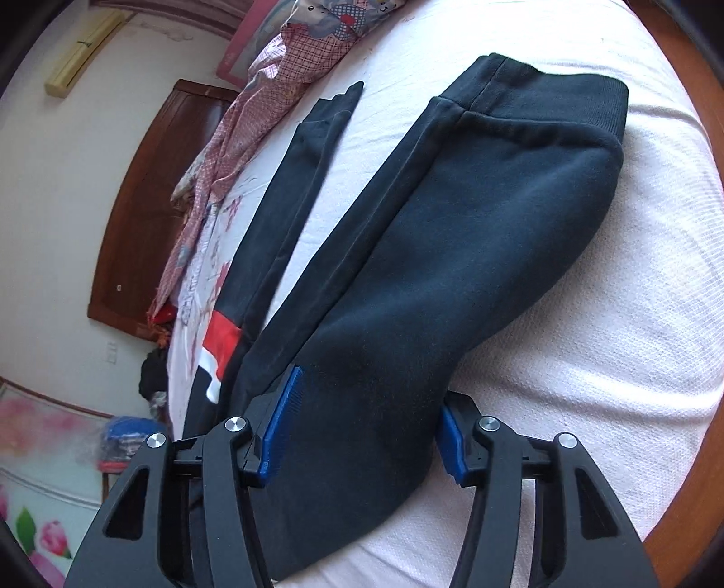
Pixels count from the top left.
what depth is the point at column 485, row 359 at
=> Approximately 0.110 metres.
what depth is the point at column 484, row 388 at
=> Approximately 0.107 metres.
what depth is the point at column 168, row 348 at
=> Approximately 1.201 metres.
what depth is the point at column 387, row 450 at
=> Approximately 0.119 metres.
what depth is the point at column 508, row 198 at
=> Approximately 0.104 metres.
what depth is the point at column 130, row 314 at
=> Approximately 1.398 metres.
